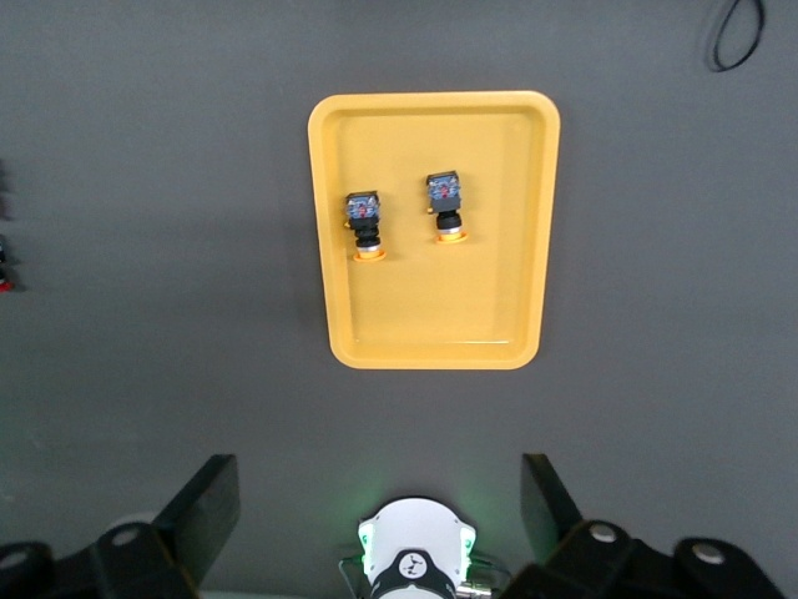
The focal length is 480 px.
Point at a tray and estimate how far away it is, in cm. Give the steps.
Pixel: (430, 323)
Edges: (434, 92), (434, 368)
Span in the image = 368 - 92 = 276 px
Real span ≈ 33.4 cm
Distance = focal length * real span / span in the image = 480 * 33.4 / 276 = 58.1 cm
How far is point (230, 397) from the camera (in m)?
0.704
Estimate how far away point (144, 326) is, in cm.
66.2
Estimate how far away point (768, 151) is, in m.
0.526
